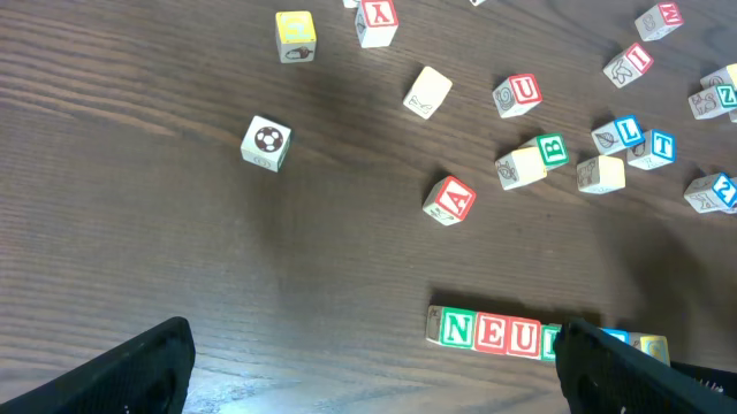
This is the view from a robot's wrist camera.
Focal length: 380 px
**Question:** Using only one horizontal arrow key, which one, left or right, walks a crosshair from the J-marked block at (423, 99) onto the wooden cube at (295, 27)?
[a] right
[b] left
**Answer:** b

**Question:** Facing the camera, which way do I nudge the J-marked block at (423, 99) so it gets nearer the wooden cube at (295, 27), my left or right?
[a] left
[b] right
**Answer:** b

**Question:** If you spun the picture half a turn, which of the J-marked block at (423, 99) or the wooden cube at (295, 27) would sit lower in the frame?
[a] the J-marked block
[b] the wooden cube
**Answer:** b

